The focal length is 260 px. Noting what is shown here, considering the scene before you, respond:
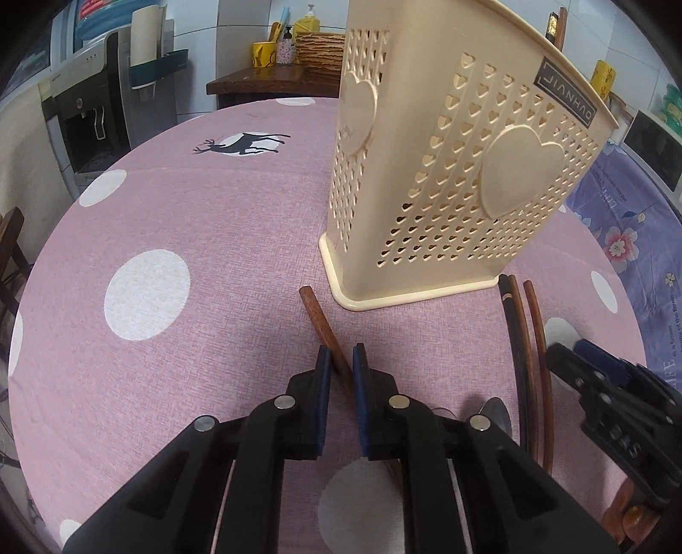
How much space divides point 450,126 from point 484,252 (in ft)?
0.304

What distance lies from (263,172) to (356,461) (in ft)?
0.765

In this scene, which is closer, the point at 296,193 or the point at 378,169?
the point at 378,169

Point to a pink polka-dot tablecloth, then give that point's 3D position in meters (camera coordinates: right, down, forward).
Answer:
[171, 222], at (-0.133, -0.050, 0.168)

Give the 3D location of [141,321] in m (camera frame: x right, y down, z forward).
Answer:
(-0.119, 0.021, 0.121)

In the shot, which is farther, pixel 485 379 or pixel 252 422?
pixel 485 379

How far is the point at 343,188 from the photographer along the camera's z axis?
0.117 m

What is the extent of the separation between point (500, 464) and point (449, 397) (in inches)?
3.06

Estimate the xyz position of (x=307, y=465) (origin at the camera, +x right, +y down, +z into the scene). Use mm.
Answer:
(-16, 81, 97)

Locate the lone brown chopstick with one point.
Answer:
(318, 318)

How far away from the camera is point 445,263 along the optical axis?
0.443 feet

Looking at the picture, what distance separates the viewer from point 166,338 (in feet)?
0.391

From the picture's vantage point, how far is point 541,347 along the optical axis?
14.8 cm

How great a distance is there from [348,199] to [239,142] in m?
0.222

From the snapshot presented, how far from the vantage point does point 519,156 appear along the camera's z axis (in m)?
0.074

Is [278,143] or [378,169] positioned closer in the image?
[378,169]

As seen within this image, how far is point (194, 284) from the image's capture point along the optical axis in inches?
5.59

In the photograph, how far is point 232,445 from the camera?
6.3cm

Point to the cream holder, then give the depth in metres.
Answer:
[431,179], 0.082 metres

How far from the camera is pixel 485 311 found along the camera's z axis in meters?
0.163
